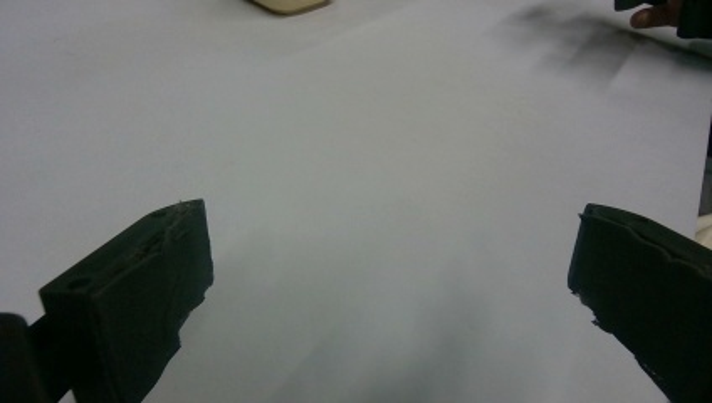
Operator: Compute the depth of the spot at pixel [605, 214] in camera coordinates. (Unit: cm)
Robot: 7.8
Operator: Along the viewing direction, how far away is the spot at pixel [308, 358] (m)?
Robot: 0.135
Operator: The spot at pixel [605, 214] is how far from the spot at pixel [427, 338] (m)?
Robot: 0.088
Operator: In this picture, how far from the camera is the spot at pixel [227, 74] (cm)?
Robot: 24.7
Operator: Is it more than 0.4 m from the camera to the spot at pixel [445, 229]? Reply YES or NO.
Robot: NO
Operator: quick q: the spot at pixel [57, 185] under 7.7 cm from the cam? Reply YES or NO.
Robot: NO
